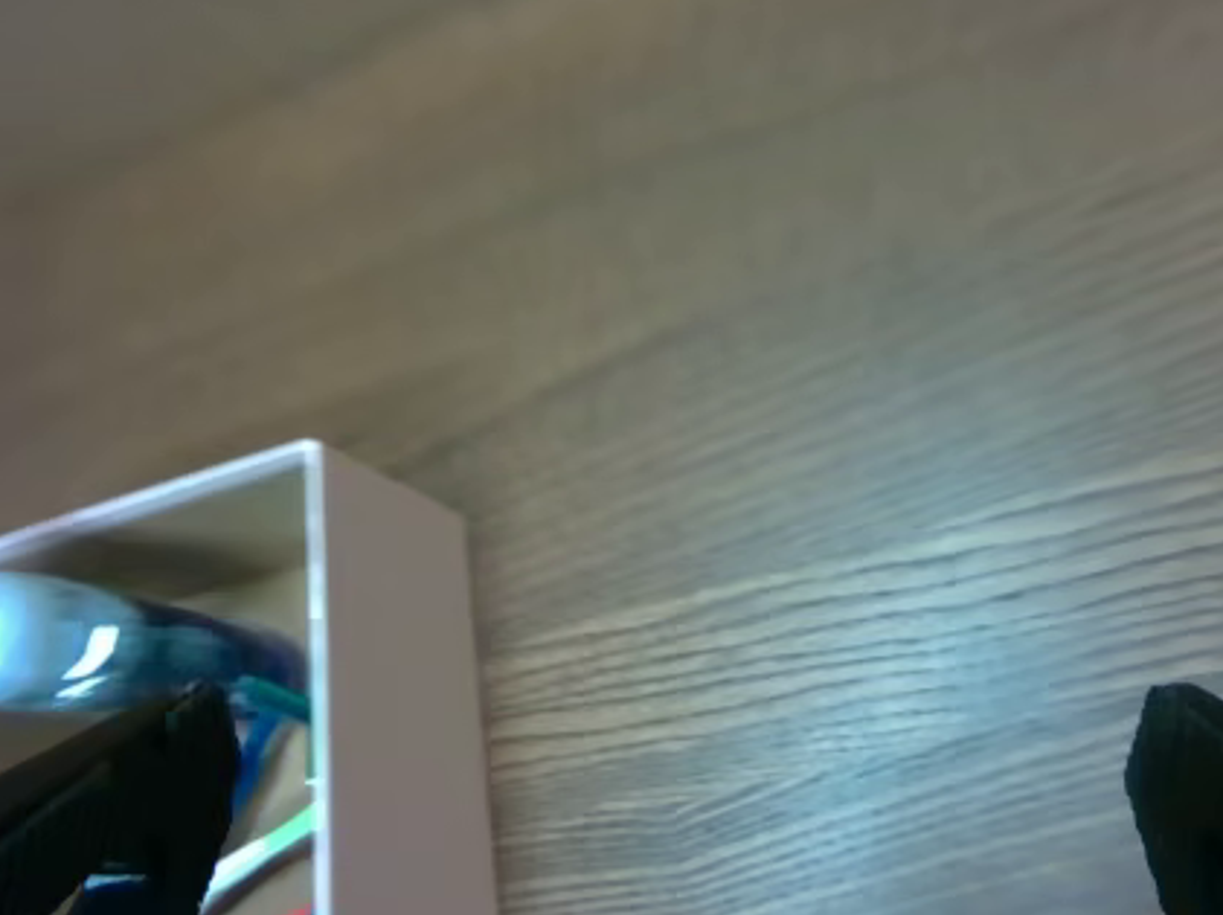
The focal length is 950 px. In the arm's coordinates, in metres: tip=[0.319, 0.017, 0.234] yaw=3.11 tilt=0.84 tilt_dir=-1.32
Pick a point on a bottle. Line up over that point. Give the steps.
Bottle: at (10, 640)
Spot straight below the gripper: (890, 751)
Offset right in the picture ≈ -0.267 m
Offset up in the picture ≈ 0.032 m
Picture right, in the arm's axes = (cos(yaw), sin(yaw)) = (cos(3.11), sin(3.11)) = (-1.000, 0.032)
Picture up, in the arm's axes = (-sin(yaw), cos(yaw)) = (-0.032, -1.000)
Move = offset right × picture right + offset up × picture up = -0.267 × (-1.000, 0.032) + 0.032 × (-0.032, -1.000) = (0.266, -0.041) m
New position = tip + move = (0.319, 0.017) + (0.266, -0.041) = (0.585, -0.024) m
Length of the move = √(0.266² + (-0.041)²) = 0.269 m
Lined up already (within 0.02 m)? 0.269 ≥ 0.02, so no
